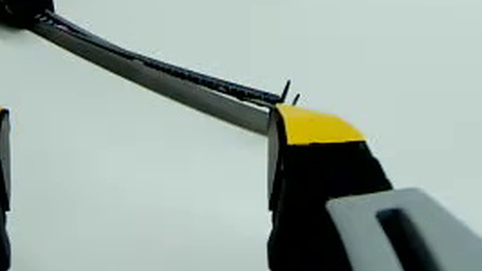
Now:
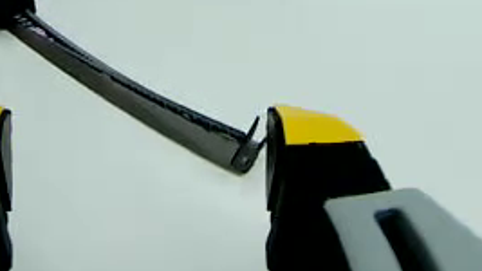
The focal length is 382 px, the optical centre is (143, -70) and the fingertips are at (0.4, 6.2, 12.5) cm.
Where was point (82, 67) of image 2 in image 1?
[111, 57]
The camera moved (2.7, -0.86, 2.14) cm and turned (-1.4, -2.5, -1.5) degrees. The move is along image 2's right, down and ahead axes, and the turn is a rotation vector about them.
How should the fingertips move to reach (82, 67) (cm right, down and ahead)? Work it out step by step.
Same point in image 1: (111, 57)
Lens distortion: small
With the camera's turn undone = (111, 57) rotated by (1.4, 2.5, 1.5) degrees = (125, 46)
Parallax in x = 125 - 82 = 43 px
Pixels from centre = 125 - 143 = -18 px
Depth = (focal length × move right - pixels from centre × move ahead) / parallax = (382 × 2.7 - (-18) × 2.14) / 43 = (1031.4 - (-38.52)) / 43 = 1069.92 / 43 = 24.9 cm
Right of the camera ≈ -4.2 cm
Down from the camera ≈ 9.5 cm
From the fingertips = (right, down, depth) - fingertips = (-4.2, 9.5, 24.9) - (0.4, 6.2, 12.5) = (-4.6, 3.3, 12.4) cm
Is that point where the fingertips would close? no
